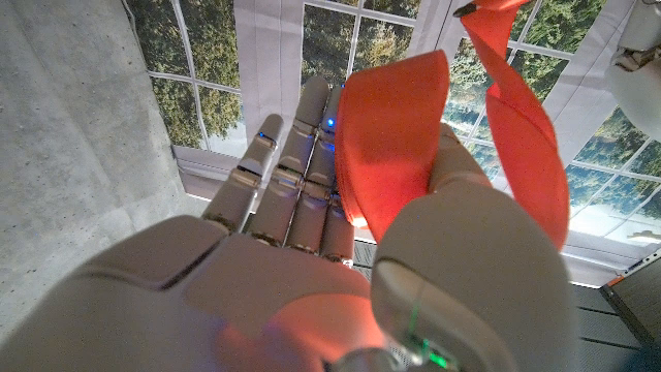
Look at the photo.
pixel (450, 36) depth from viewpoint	47.8 centimetres
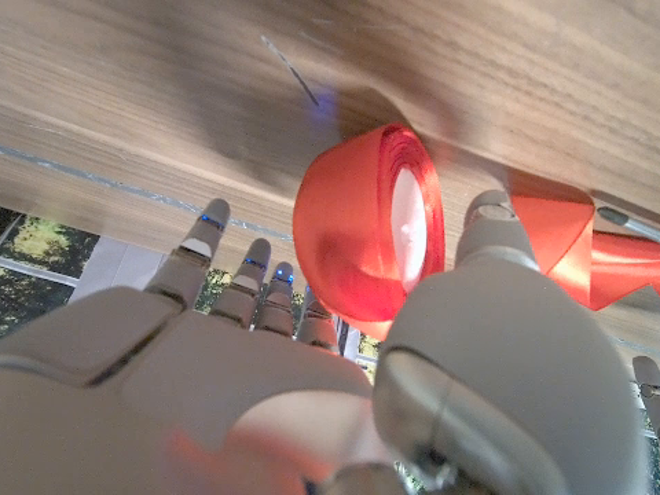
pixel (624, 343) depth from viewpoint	41.4 centimetres
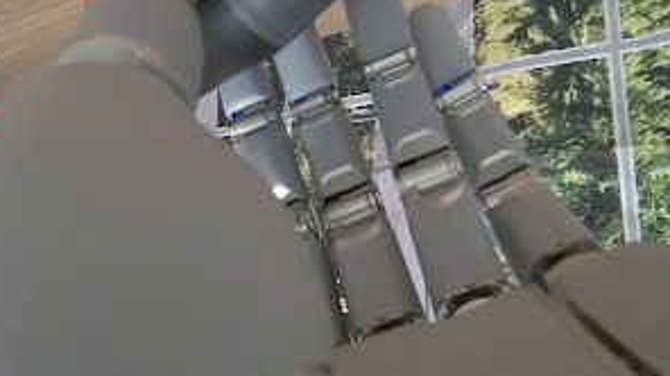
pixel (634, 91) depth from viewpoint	41.3 centimetres
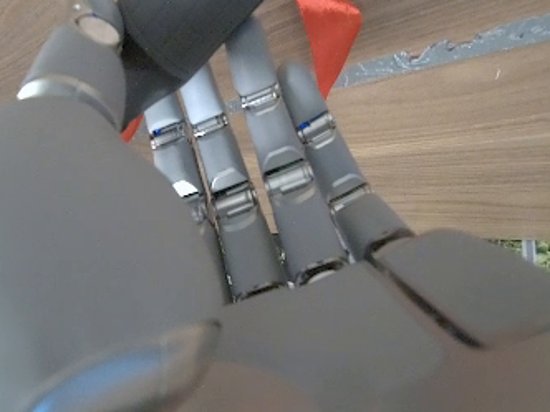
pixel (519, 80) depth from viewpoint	28.8 centimetres
